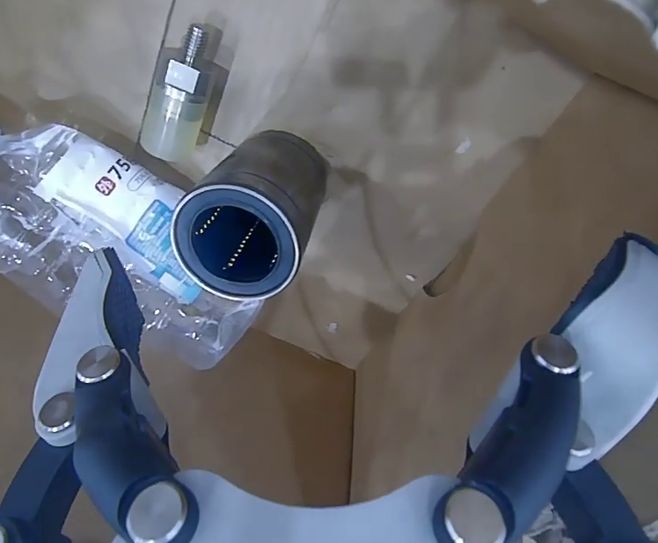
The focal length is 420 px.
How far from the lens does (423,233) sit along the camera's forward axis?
0.234m

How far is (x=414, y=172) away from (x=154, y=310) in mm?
152

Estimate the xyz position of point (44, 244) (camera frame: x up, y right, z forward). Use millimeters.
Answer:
(11, -139, 202)

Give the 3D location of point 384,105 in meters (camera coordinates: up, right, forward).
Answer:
(0.075, 0.025, 0.191)

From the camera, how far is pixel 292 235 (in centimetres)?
15.7

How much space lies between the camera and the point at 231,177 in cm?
15.3

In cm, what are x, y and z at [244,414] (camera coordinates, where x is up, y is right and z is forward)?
(-8.0, -4.8, 24.9)

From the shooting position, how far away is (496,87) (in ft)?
0.593

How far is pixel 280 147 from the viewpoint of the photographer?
18.8cm

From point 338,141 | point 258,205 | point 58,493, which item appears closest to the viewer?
point 58,493

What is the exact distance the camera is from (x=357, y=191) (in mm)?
222

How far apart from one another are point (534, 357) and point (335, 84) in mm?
151

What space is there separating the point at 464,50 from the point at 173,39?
5.21 inches

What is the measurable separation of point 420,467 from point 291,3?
0.214 m

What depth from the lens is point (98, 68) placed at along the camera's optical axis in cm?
19.2

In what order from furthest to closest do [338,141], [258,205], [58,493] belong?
1. [338,141]
2. [258,205]
3. [58,493]

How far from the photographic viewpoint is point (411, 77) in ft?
0.596

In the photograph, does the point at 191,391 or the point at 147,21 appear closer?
the point at 147,21

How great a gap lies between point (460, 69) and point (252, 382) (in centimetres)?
20.5

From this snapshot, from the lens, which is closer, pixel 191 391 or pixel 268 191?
pixel 268 191

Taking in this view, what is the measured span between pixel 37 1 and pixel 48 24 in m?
0.011

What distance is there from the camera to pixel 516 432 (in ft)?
0.237

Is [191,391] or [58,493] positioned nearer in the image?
[58,493]
